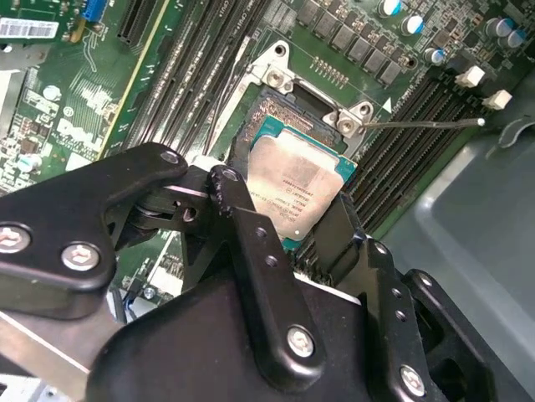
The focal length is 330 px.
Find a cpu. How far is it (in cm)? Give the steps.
Position in the image: (303, 185)
Opposite edges: (249, 153), (326, 210)
Span in the image = sqrt((326 - 249)^2 + (210 - 153)^2) = 96 px
Physical span: about 4.3 cm
Depth = focal length * physical span / span in the image = 330 * 4.3 / 96 = 14.8 cm
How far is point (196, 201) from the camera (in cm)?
10.5
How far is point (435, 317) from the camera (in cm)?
10.1
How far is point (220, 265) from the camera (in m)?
0.09
